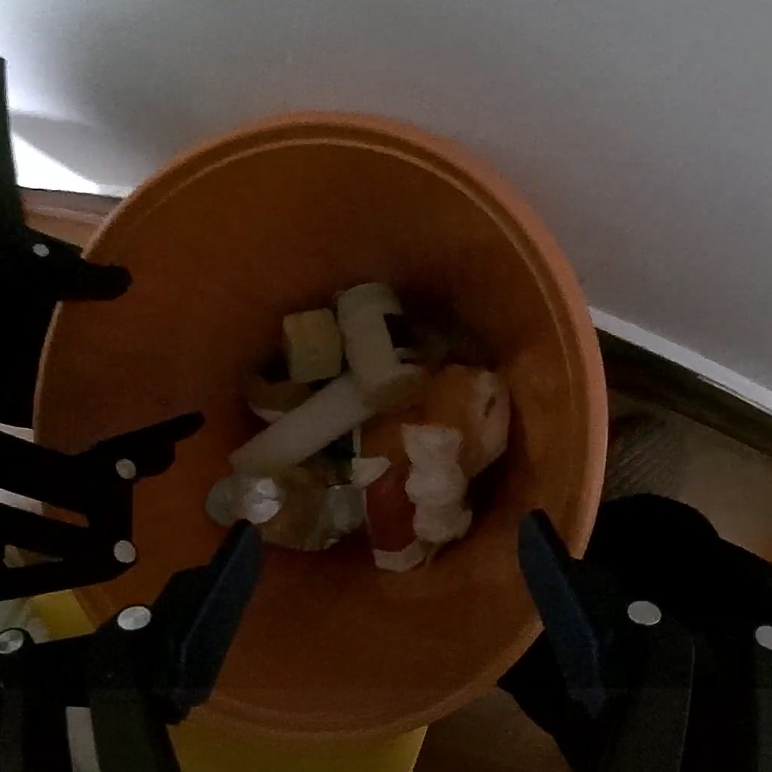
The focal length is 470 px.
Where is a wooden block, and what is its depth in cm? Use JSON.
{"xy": [314, 344], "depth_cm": 29.6}
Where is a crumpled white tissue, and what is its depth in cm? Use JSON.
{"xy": [439, 481], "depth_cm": 28.1}
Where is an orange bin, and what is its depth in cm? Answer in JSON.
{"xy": [310, 640], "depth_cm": 22.2}
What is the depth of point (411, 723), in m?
0.137
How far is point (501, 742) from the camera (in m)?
0.367
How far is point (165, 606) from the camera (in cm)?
8.1
